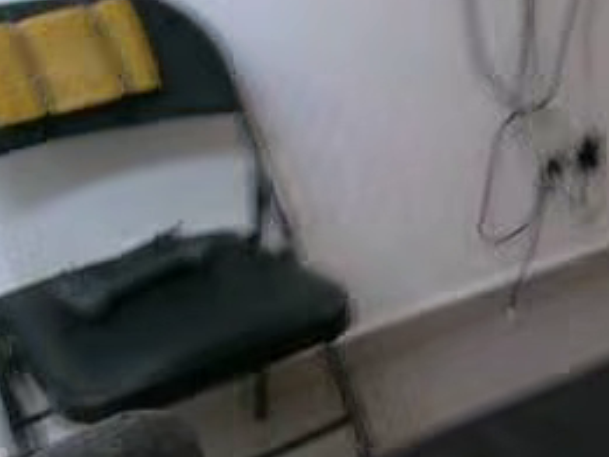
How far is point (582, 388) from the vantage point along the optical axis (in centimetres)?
43.2

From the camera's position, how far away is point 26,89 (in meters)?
1.262

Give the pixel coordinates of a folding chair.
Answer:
(115, 241)

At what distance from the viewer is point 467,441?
0.401m

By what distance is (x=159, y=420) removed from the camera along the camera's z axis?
0.325 feet
